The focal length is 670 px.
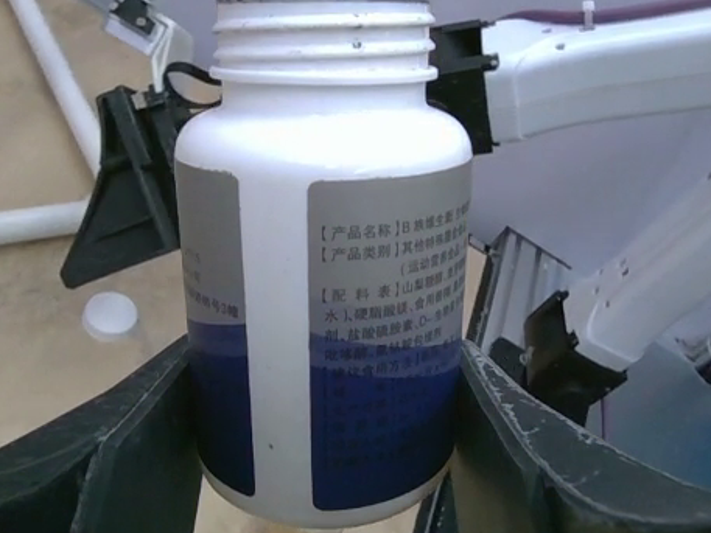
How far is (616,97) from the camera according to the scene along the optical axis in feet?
1.221

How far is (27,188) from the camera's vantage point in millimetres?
572

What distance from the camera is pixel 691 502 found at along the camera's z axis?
0.064 m

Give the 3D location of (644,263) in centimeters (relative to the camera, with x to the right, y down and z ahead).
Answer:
(20.6, -0.2, 47.5)

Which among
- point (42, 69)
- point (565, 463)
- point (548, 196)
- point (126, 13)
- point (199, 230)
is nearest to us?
point (565, 463)

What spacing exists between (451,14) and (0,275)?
50.4 cm

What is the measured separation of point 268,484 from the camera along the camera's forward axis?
0.370ft

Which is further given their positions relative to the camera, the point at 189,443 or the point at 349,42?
the point at 189,443

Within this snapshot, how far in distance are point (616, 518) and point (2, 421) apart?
472 mm

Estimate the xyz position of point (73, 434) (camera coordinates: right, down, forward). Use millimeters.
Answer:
(-38, 22, 91)

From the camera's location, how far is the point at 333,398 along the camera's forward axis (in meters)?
0.106

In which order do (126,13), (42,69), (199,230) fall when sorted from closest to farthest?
1. (199,230)
2. (126,13)
3. (42,69)

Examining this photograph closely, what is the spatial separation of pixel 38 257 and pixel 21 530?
0.523m

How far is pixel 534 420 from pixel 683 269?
1.330 ft

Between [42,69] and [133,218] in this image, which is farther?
[42,69]

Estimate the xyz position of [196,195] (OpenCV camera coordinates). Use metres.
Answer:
(-0.024, -0.011, 0.103)

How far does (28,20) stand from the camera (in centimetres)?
67.2

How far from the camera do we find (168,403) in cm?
11.1

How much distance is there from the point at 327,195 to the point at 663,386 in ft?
2.617

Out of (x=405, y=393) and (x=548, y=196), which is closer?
(x=405, y=393)

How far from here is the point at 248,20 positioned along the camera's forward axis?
0.097m

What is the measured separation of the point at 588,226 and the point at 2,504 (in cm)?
81.4

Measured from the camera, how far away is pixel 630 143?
2.400ft
